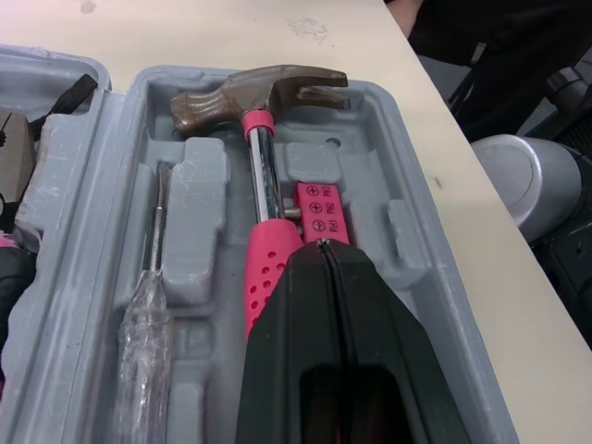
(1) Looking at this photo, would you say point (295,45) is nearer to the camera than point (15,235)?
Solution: No.
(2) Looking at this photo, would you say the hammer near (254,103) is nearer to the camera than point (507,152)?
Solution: Yes.
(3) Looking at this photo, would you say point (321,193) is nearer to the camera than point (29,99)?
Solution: Yes.
